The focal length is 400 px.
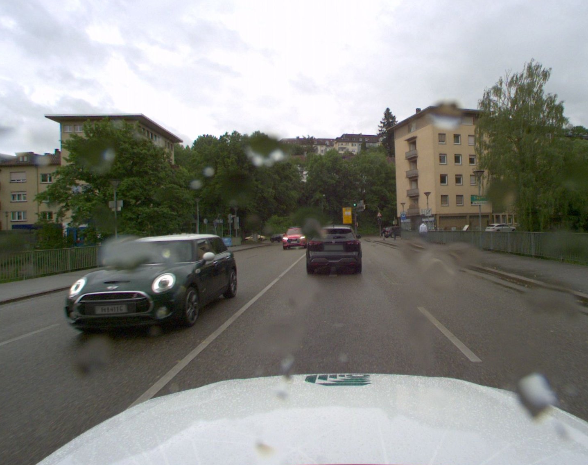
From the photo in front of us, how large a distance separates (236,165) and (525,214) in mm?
36305

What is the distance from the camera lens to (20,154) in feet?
206

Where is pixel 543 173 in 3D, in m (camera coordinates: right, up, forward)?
(25.10, 5.86, 37.37)

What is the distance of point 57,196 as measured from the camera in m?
42.6

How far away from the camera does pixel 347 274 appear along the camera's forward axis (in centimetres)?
1226

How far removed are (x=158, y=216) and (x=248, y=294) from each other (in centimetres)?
3646

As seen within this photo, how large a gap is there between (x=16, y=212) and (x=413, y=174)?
5873cm

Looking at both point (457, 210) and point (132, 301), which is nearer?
point (132, 301)

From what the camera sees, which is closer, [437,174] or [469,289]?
[469,289]

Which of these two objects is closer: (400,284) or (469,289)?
(469,289)

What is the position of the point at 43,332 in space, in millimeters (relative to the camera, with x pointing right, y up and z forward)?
(-3945, -1560, 6787)

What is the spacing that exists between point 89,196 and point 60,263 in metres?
27.3

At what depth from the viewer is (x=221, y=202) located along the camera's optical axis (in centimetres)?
5344

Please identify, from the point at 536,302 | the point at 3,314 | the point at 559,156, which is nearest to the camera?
the point at 536,302

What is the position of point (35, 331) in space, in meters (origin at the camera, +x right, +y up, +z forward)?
(-4.11, -1.56, 6.88)

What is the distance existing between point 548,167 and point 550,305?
42.6 metres

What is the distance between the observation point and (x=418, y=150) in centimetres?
5654

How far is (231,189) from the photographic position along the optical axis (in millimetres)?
53233

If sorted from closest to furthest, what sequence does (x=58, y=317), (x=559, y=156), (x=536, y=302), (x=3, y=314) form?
(x=536, y=302)
(x=58, y=317)
(x=3, y=314)
(x=559, y=156)

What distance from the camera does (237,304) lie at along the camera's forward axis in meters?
8.17

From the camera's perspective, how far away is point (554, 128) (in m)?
41.3

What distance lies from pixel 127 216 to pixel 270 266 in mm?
28355

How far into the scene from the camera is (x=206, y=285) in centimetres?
725
